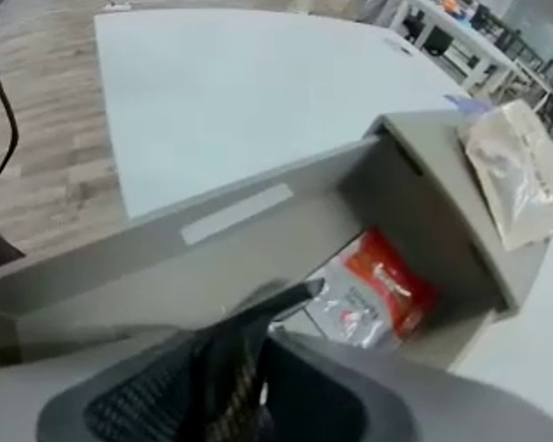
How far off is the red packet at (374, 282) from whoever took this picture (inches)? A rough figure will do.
The red packet at (374, 282) lies at roughly 6 in from the camera.
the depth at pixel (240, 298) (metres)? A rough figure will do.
Relative to the camera, pixel (240, 298) sits at a depth of 0.13 m.
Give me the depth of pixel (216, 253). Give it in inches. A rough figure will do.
Pixel (216, 253) is at a depth of 5 in.
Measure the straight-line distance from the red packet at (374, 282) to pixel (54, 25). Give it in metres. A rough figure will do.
Pixel (54, 25) lies at a distance from the red packet at (374, 282) of about 2.59 m.
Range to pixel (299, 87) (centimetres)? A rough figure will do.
The estimated depth of pixel (299, 87) from the camera is 24 cm.
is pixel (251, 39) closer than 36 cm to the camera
Yes
